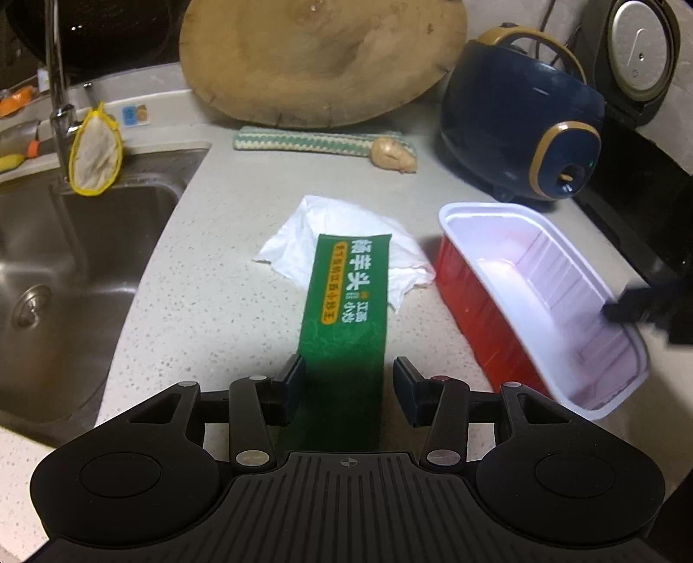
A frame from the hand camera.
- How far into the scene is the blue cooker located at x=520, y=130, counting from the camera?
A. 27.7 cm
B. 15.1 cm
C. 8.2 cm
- A.
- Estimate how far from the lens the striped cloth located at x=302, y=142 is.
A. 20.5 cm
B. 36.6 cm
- B.
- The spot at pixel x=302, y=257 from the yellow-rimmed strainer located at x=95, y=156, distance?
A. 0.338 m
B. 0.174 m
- A.
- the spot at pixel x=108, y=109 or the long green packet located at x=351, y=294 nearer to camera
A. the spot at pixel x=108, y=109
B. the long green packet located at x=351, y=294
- B.
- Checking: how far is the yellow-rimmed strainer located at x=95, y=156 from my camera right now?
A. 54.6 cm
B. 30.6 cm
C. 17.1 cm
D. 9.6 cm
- B.
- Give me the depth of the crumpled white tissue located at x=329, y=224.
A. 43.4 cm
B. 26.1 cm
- B.
